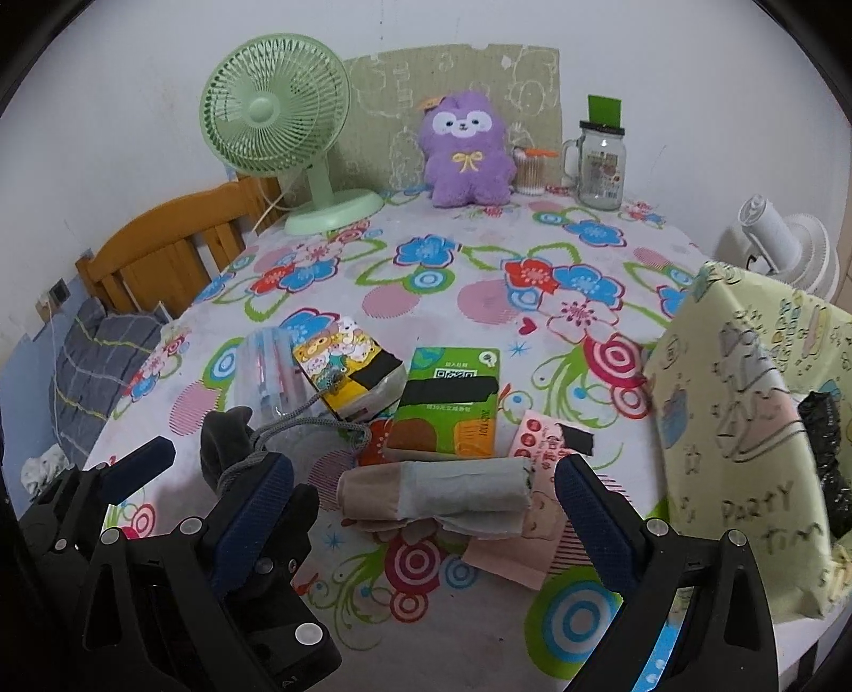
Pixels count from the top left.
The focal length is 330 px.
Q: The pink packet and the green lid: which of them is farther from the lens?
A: It would be the green lid.
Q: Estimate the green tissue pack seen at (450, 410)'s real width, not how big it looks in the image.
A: Roughly 5.1 centimeters.
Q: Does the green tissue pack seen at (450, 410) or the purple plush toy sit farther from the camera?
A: The purple plush toy sits farther back.
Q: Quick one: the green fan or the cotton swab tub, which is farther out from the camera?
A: The farther one is the cotton swab tub.
